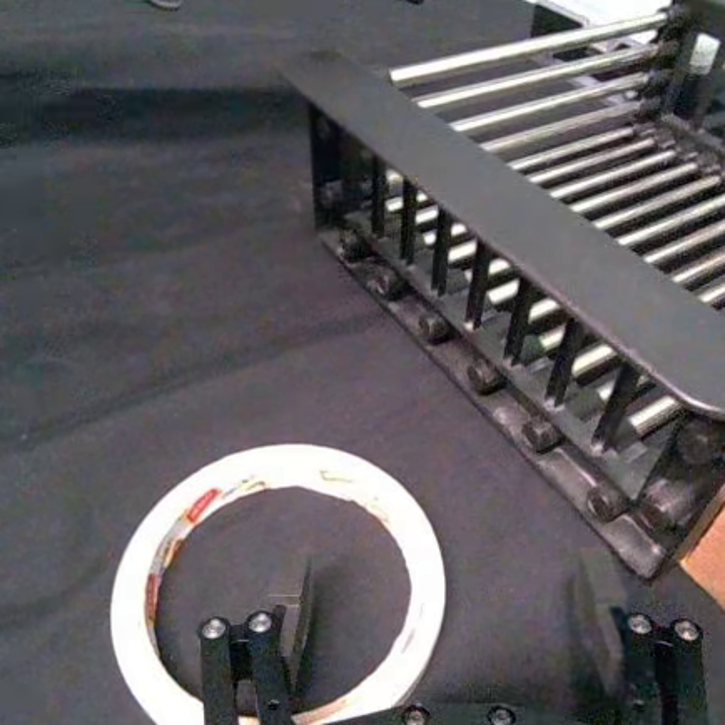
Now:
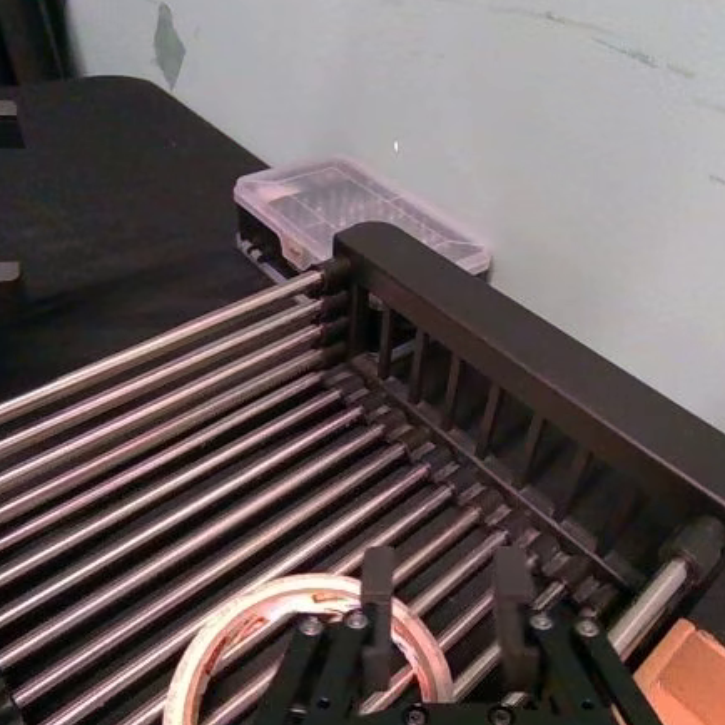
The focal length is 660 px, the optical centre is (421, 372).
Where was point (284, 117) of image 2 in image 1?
out of view
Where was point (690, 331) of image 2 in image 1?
out of view
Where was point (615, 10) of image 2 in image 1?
out of view
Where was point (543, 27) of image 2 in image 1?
out of view
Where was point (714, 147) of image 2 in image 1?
out of view
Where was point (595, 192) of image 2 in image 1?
out of view
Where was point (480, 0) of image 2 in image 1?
out of view
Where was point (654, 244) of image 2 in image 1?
out of view
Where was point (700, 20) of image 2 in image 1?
out of view
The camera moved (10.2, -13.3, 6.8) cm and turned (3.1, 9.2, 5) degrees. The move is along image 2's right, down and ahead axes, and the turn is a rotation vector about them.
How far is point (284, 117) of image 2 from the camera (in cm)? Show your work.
In image 1: out of view, so can't triangulate
Estimated depth ~ 51.8 cm
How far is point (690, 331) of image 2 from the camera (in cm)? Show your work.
In image 1: out of view, so can't triangulate
Estimated depth ~ 30.9 cm
